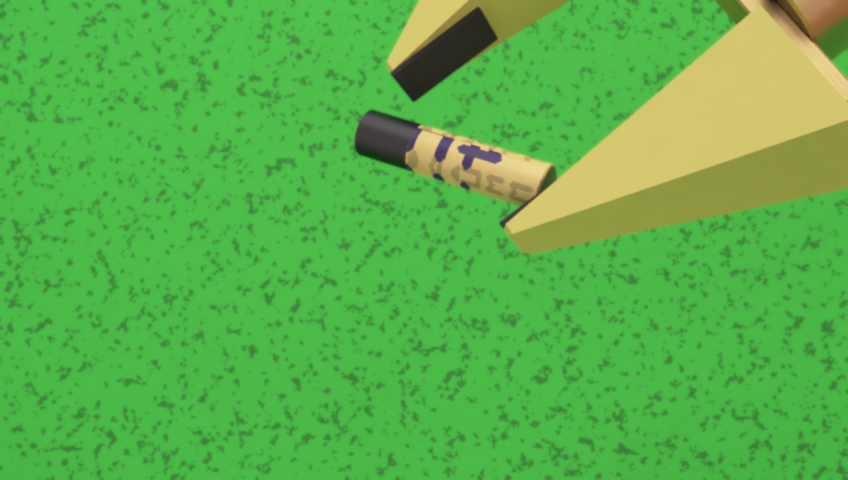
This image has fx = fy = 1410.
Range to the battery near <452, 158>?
29.7 cm
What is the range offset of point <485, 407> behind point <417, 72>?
18.9 cm
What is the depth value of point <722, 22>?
51.5 cm
